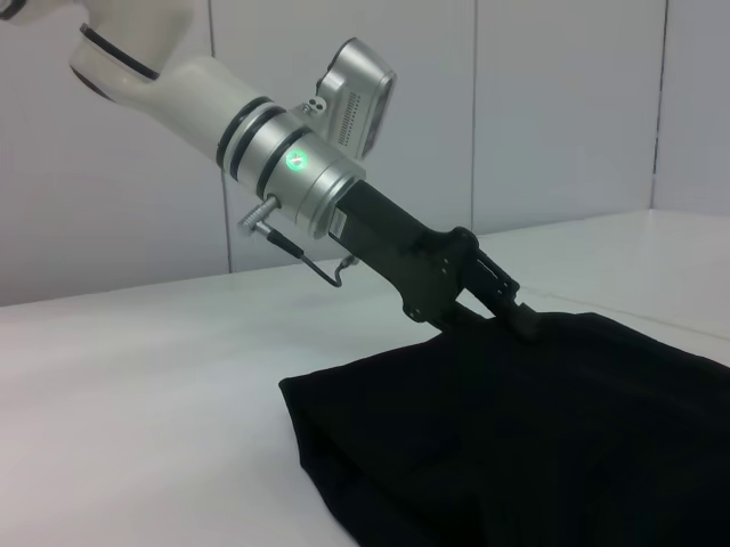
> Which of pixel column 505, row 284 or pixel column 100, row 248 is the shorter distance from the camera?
pixel column 505, row 284
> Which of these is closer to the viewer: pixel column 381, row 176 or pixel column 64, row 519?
pixel column 64, row 519
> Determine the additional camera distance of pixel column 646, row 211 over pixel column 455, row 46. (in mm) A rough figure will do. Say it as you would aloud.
two hundred sixty-seven millimetres
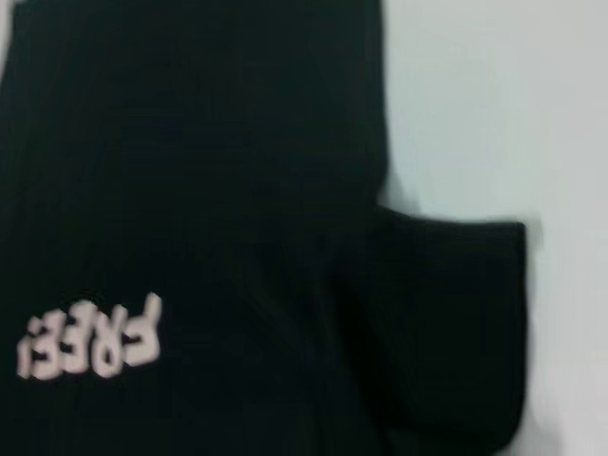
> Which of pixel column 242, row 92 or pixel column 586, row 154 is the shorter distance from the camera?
pixel column 586, row 154
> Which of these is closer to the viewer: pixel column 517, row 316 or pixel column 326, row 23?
pixel column 517, row 316
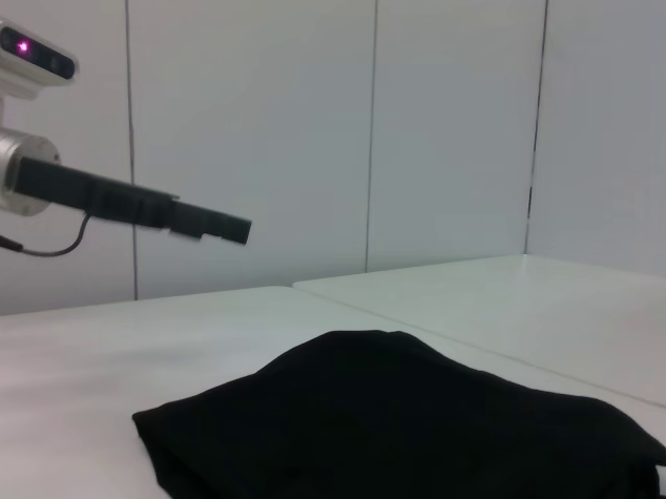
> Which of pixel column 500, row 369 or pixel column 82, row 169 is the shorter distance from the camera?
pixel column 500, row 369
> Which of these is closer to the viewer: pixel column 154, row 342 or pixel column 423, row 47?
pixel column 154, row 342
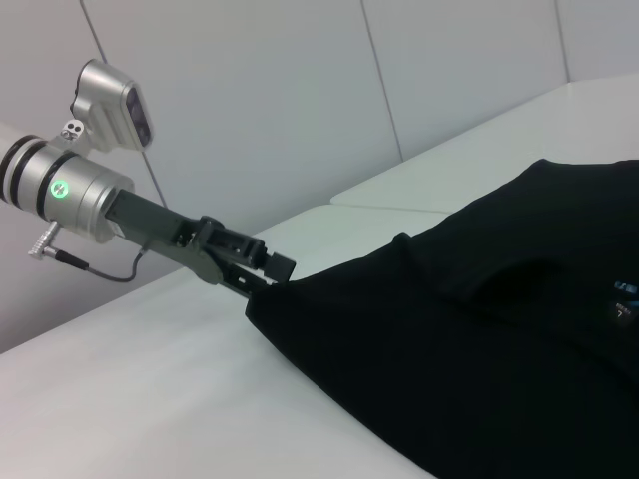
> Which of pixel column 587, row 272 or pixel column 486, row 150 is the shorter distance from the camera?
pixel column 587, row 272
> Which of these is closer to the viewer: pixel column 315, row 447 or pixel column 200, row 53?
pixel column 315, row 447
